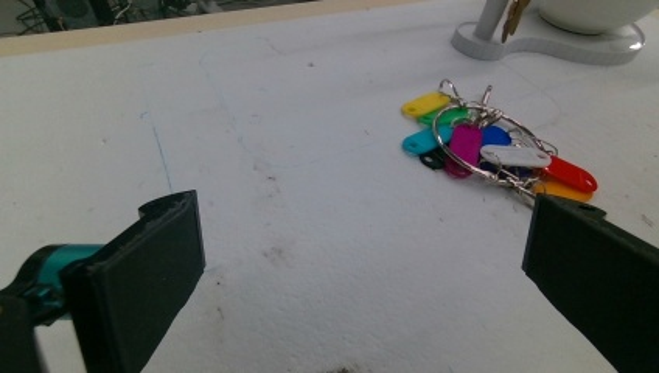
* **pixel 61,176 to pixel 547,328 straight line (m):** 0.299
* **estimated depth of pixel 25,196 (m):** 0.201
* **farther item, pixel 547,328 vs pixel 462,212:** pixel 462,212
